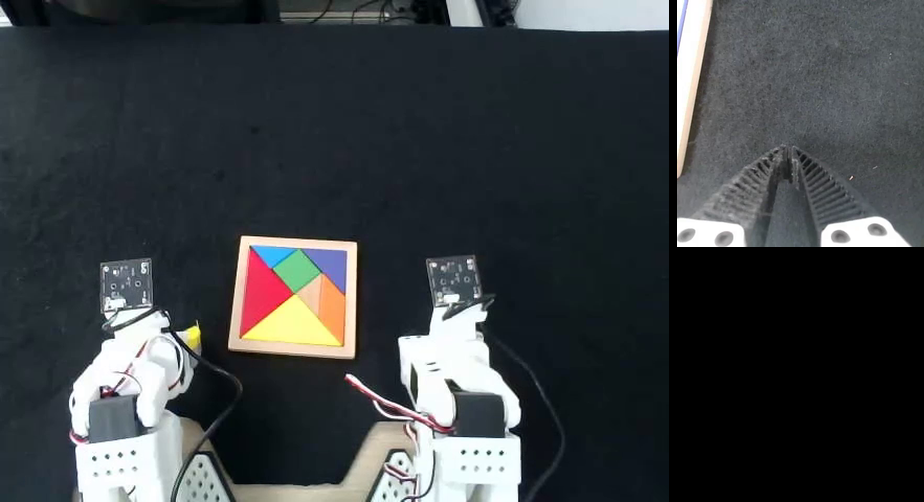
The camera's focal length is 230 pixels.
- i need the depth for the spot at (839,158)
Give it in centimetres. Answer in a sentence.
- The distance between the lens and the spot at (839,158) is 14.0 cm.
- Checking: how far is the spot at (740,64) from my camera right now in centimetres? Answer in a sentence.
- From the lens, the spot at (740,64) is about 14.5 cm away.
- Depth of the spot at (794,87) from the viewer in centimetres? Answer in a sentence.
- The camera is separated from the spot at (794,87) by 14.4 cm.
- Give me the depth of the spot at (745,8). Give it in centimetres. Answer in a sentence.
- The depth of the spot at (745,8) is 14.4 cm.
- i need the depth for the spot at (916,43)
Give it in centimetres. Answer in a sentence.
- The camera is separated from the spot at (916,43) by 14.2 cm.
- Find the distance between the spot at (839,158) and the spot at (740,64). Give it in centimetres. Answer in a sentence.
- The spot at (839,158) and the spot at (740,64) are 8.4 cm apart.
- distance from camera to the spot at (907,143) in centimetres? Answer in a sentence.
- The distance from the camera to the spot at (907,143) comes out to 14.1 cm.
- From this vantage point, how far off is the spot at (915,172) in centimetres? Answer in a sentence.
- The range from the camera to the spot at (915,172) is 14.0 cm.
